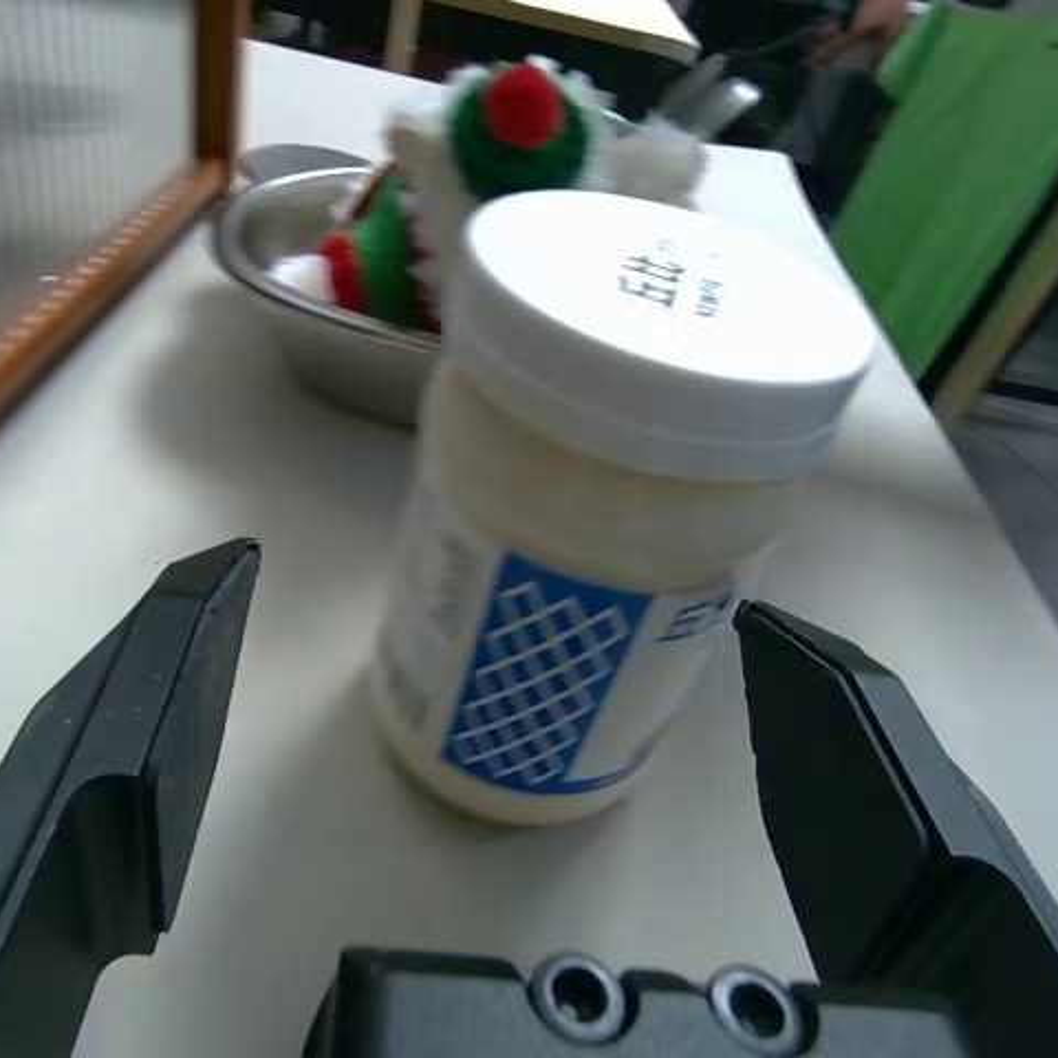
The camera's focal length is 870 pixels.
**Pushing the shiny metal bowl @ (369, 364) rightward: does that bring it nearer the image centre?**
yes

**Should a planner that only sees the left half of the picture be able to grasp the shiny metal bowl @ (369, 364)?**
yes

